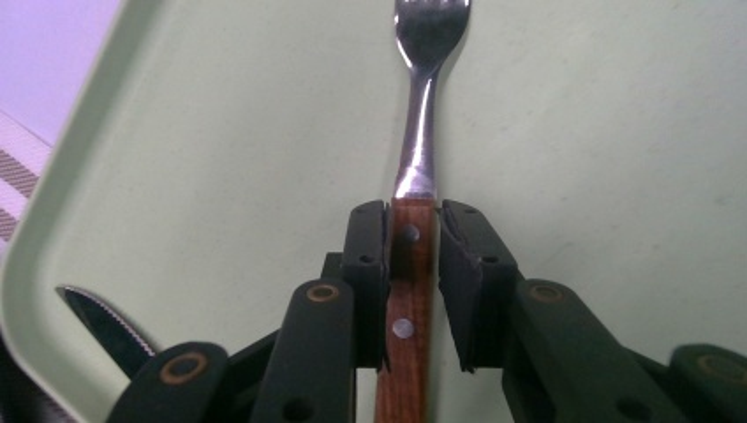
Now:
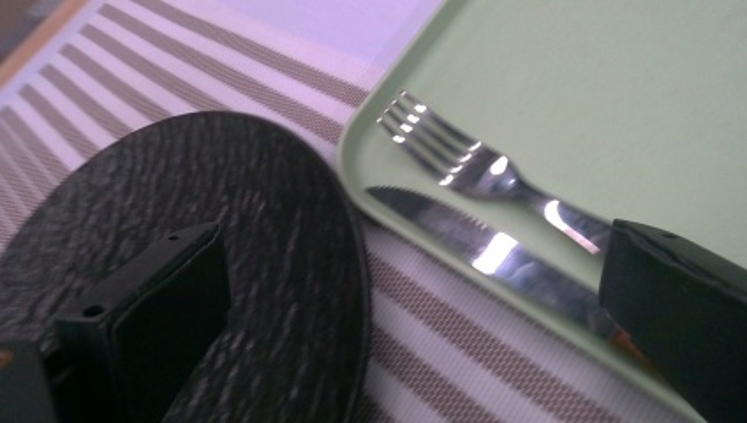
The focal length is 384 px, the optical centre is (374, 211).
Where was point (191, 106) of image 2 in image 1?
out of view
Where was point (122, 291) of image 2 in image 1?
on the gripper
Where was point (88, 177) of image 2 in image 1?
out of view
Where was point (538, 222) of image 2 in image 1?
hidden
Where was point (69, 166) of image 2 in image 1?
out of view
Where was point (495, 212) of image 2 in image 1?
hidden
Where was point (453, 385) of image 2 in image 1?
out of view
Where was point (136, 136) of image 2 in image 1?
out of view
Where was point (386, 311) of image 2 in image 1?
out of view
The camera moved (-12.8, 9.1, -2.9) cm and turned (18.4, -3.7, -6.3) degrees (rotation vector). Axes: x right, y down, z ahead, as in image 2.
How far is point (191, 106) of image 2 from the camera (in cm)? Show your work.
Same point in image 1: out of view, so can't triangulate
Depth by eye ≈ 23.7 cm
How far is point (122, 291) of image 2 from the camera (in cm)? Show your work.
Same point in image 1: it moves with the camera, so can't triangulate
Depth by eye ≈ 6.1 cm
